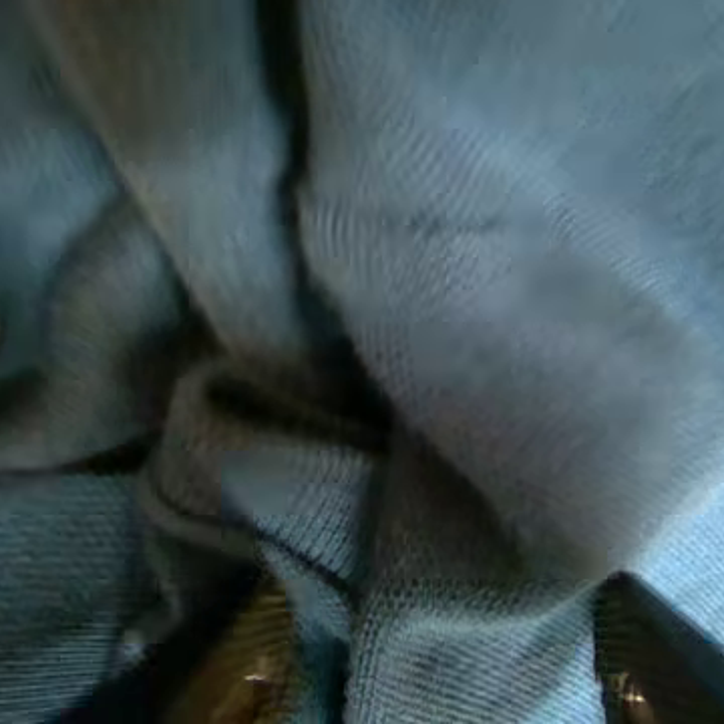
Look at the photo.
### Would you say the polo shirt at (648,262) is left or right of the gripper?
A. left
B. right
B

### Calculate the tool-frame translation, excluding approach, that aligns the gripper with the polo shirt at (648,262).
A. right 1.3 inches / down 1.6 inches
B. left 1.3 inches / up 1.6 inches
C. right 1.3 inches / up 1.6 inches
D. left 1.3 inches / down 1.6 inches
C

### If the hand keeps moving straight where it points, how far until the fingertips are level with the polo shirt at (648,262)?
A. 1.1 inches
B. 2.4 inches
A

